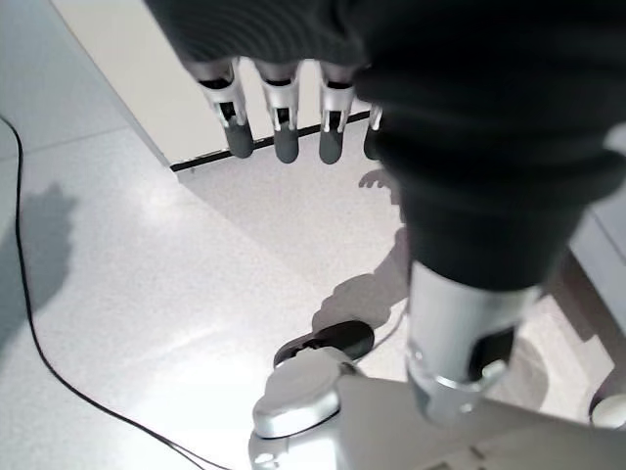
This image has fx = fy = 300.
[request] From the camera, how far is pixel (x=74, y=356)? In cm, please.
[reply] 56.5 centimeters.
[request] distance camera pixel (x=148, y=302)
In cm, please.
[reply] 59.0 centimeters.
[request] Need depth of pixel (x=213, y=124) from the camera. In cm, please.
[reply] 60.4 centimeters.
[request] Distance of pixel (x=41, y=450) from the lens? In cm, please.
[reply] 52.0 centimeters.
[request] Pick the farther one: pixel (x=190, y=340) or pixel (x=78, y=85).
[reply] Pixel (x=78, y=85).
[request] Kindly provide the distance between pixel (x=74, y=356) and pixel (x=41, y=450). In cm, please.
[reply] 15.8 centimeters.
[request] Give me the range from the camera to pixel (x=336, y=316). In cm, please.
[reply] 57.4 centimeters.
